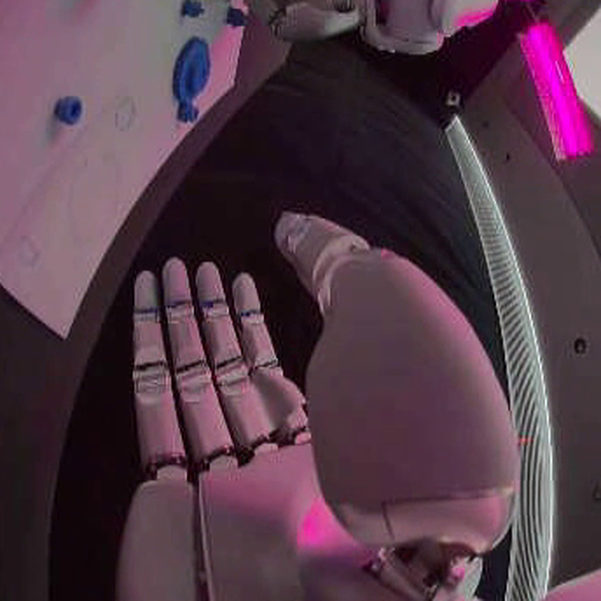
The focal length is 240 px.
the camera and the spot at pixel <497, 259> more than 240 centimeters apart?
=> no
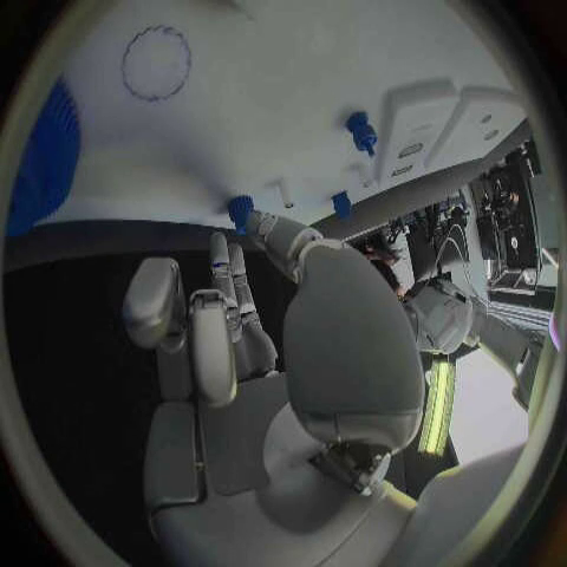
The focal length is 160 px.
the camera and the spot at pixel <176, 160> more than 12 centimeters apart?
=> no
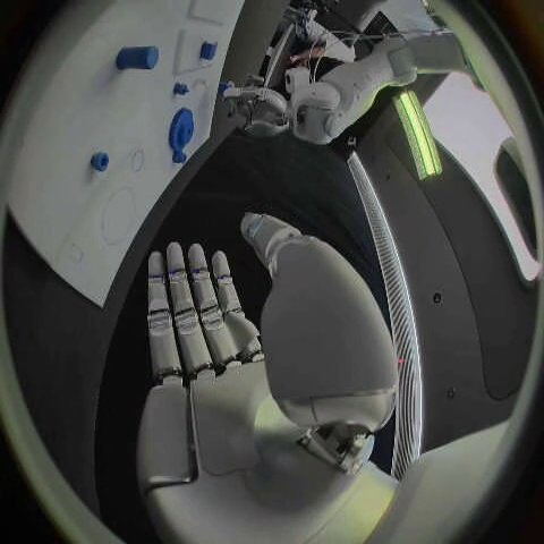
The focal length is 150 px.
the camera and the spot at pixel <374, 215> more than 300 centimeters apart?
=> no
